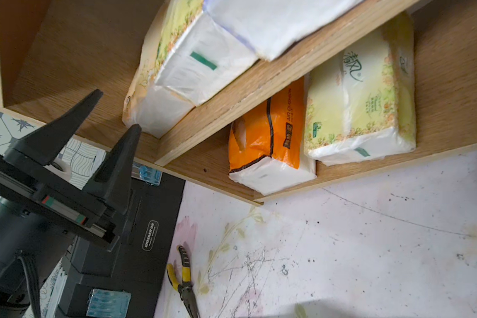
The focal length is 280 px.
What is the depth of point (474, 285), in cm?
20.0
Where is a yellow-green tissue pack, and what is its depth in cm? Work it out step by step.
Pixel: (359, 102)
Edge pixels: (308, 90), (413, 87)
Apparent span = √((413 − 308)² + (90 − 87)²) = 105 px
True span ≈ 9.4 cm
Distance = focal length × true span ÷ apparent span = 280 × 9.4 ÷ 105 = 25.1 cm
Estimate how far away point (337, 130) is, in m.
0.259
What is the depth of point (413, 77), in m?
0.248
